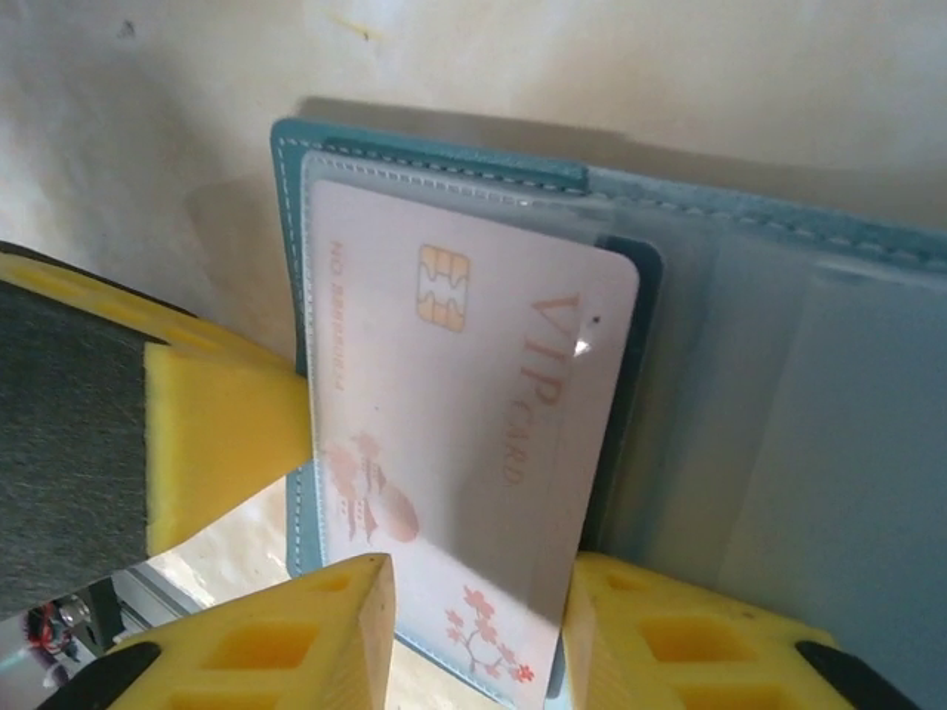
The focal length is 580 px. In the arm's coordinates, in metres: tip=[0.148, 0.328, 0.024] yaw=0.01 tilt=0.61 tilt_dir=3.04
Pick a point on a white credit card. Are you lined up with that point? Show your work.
White credit card: pixel (459, 400)
Spot straight below the gripper: (494, 563)
Offset right in the image ≈ -0.007 m
Offset up in the image ≈ 0.028 m
Image right, in the arm's axes = (cos(yaw), sin(yaw)) = (cos(0.01), sin(0.01)) = (1.000, 0.010)
Image up, in the arm's axes = (-sin(yaw), cos(yaw)) = (-0.010, 1.000)
Move = offset right × image right + offset up × image up = -0.007 × (1.000, 0.010) + 0.028 × (-0.010, 1.000) = (-0.007, 0.028) m
New position = tip + move = (0.148, 0.328) + (-0.007, 0.028) = (0.141, 0.356) m
Distance to move = √((-0.007)² + 0.028²) = 0.029 m
Lined up (within 0.02 m)? 0.029 ≥ 0.02, so no
